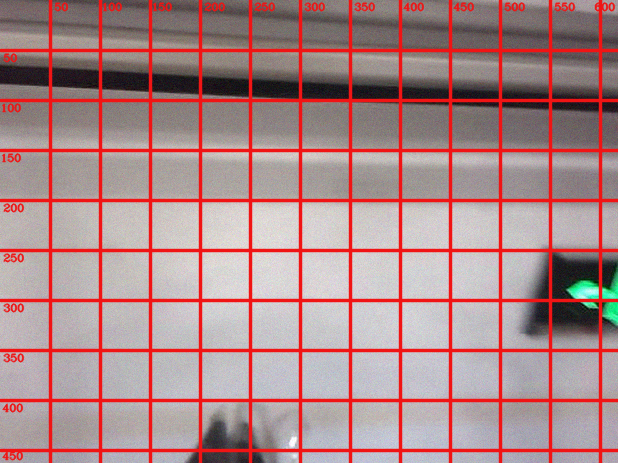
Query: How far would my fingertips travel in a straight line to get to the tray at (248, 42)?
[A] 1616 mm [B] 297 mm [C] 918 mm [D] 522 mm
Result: [B] 297 mm
